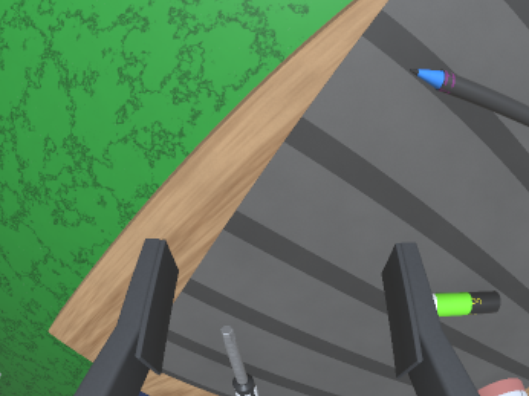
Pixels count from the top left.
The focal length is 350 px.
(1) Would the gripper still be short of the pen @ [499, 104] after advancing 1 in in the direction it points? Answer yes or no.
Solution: Yes
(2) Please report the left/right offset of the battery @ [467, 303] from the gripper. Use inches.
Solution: For the battery @ [467, 303]: 4.3 in to the right.
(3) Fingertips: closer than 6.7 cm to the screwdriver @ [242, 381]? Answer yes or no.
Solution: No
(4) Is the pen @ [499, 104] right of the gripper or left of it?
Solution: right
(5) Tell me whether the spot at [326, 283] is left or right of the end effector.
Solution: My answer: right.
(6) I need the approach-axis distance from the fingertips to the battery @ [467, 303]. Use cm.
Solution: 1.8 cm along the approach axis.
